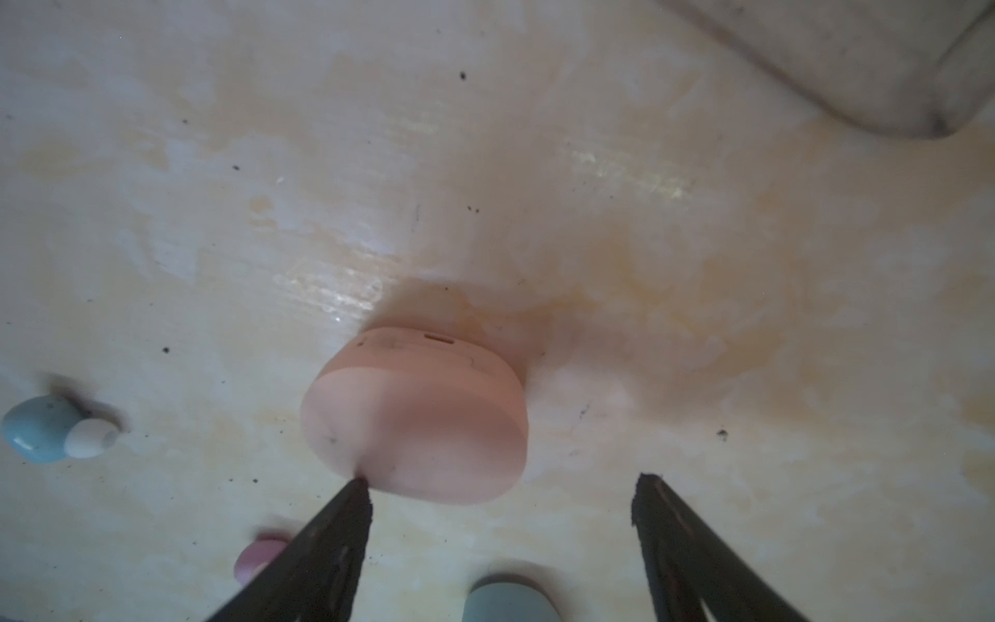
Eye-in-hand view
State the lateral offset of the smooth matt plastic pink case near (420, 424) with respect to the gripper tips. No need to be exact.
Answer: 21 millimeters left.
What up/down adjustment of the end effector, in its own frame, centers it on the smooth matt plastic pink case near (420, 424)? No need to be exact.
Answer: 24 millimeters up.
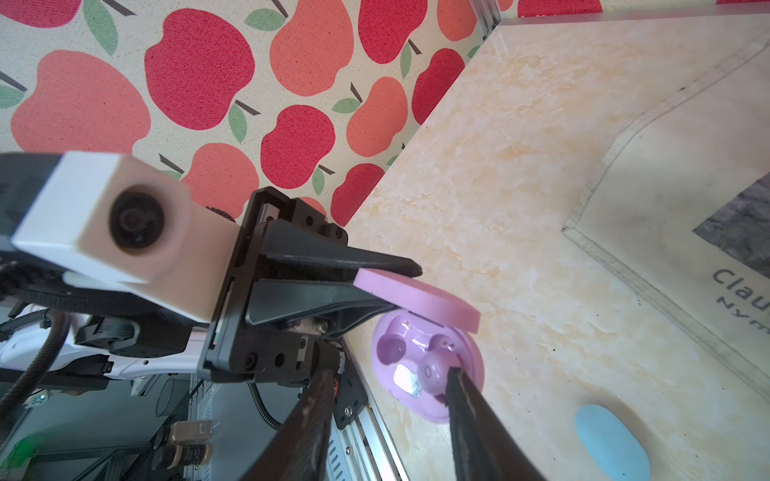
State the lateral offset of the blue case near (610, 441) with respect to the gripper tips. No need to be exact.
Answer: 205 millimeters right.
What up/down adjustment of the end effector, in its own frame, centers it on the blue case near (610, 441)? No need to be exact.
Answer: 186 millimeters down.
